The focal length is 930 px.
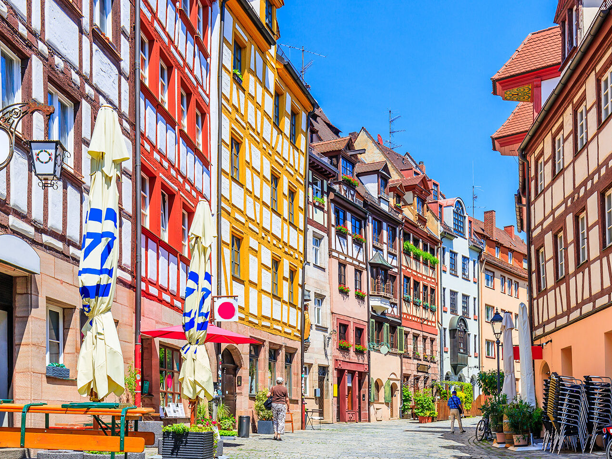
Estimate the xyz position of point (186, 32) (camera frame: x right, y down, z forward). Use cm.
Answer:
(-288, -475, 2263)

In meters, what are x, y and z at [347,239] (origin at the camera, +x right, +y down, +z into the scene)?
(1.78, 0.42, 40.09)

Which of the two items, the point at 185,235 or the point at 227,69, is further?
the point at 227,69

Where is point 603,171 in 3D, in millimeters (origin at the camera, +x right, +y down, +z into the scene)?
(5770, -1117, 17911)

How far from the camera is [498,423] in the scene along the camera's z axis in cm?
1999

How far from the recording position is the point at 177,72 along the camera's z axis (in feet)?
69.9

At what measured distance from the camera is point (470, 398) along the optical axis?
160ft

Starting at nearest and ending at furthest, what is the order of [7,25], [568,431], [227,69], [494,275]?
[7,25]
[568,431]
[227,69]
[494,275]

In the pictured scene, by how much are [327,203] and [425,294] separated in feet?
48.6

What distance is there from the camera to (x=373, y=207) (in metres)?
42.8

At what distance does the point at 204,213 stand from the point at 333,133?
33.5 meters

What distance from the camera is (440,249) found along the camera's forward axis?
5405 cm

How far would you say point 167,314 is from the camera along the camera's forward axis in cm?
1996

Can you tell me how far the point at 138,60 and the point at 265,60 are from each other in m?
12.8

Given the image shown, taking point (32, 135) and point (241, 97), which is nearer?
point (32, 135)

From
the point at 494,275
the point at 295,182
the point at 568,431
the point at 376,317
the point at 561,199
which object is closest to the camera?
the point at 568,431

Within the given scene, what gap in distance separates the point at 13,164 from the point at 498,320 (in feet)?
49.2

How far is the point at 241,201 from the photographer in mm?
27173

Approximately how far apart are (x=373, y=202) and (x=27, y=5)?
3099 cm

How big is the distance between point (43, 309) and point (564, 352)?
13413 mm

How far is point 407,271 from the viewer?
1882 inches

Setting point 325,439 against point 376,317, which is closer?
point 325,439

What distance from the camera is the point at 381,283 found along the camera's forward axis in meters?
43.5
